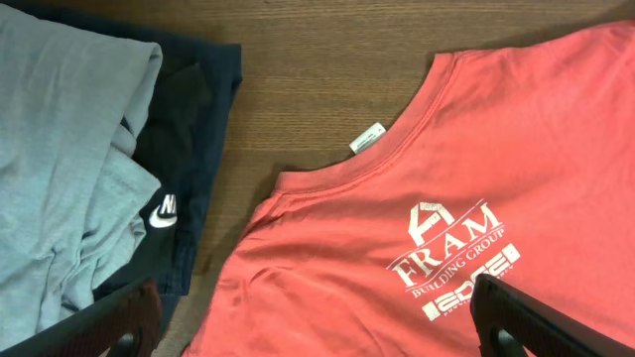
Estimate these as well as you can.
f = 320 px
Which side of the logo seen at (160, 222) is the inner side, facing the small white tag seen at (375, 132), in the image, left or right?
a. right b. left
a.

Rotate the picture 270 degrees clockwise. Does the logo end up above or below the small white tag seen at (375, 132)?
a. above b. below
b.

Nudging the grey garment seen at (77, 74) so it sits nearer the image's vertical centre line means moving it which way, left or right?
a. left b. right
b.

